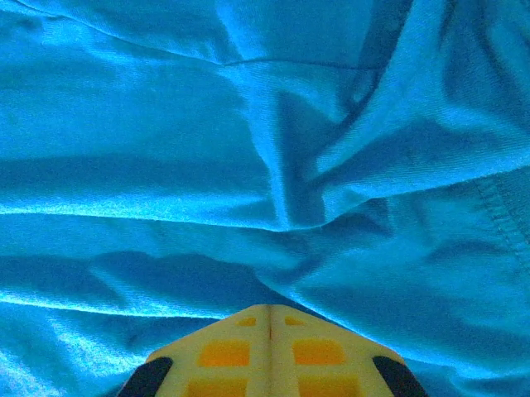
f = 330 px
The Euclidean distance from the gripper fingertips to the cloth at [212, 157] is 6.6 cm.
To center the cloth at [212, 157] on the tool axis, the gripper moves 2.3 cm left and 3.2 cm up.
